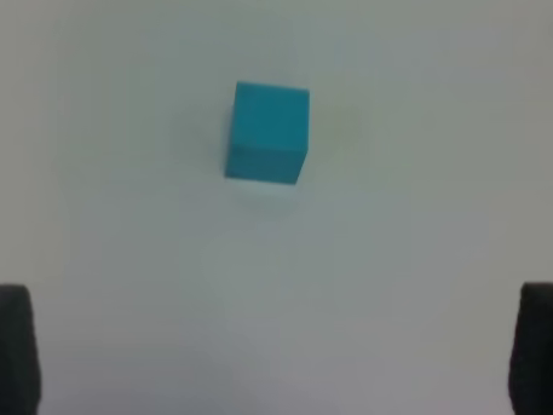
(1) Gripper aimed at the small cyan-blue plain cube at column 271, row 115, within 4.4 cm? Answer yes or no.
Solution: No.
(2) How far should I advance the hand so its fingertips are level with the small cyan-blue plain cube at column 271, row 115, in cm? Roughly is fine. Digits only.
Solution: 22
